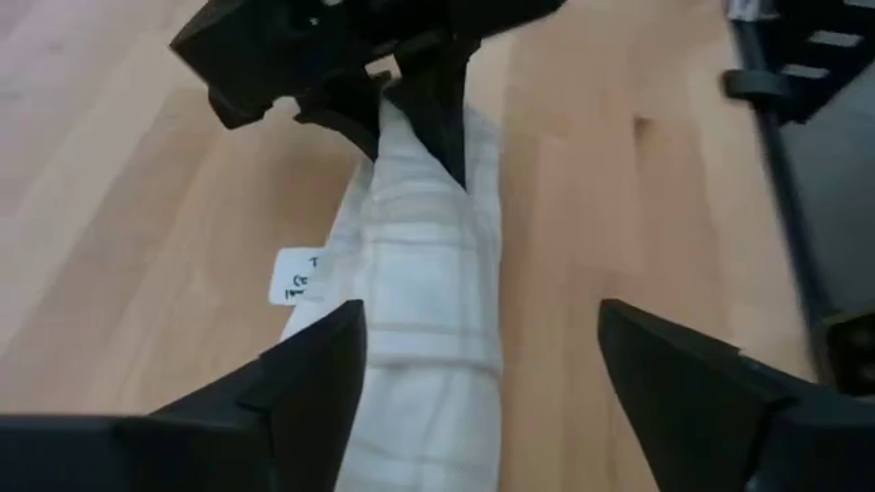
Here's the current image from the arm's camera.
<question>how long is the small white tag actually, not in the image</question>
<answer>3.5 centimetres</answer>
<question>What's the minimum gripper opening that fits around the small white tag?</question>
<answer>2.1 centimetres</answer>
